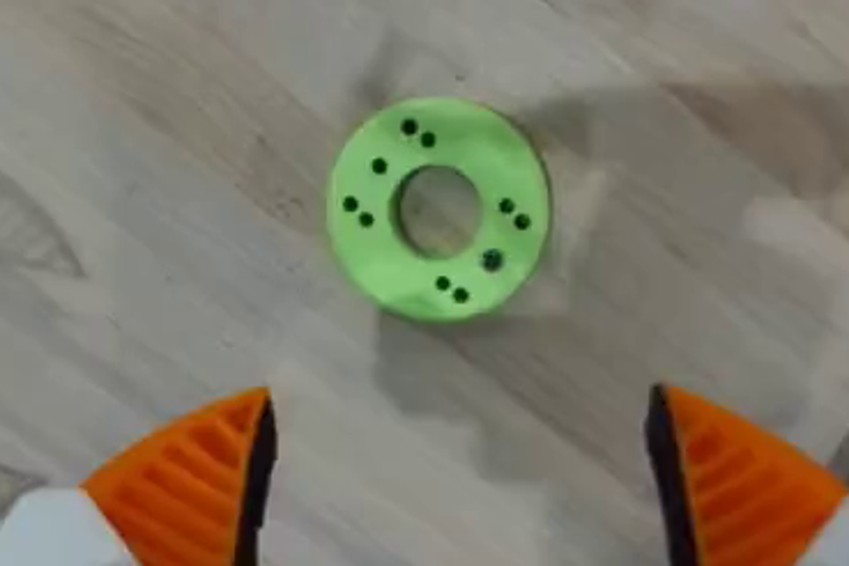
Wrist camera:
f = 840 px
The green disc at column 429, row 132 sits 32.6 cm from the camera.
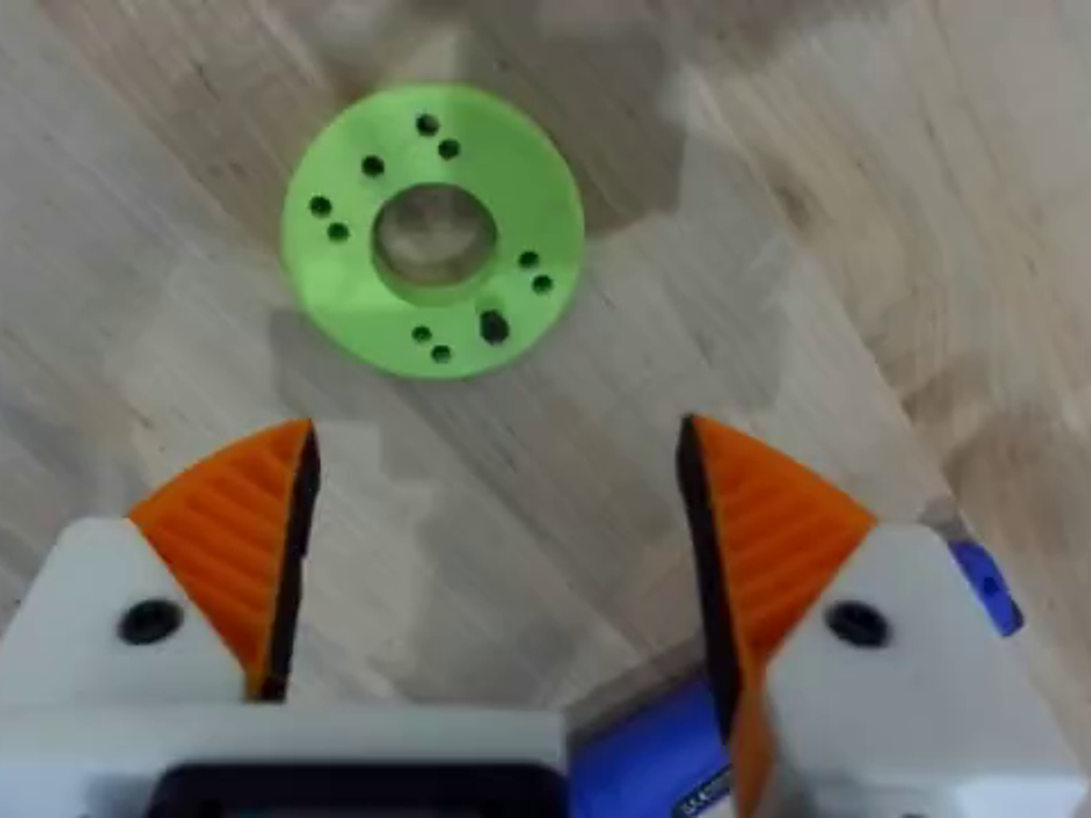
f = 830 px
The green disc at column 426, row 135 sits 23.2 cm from the camera.
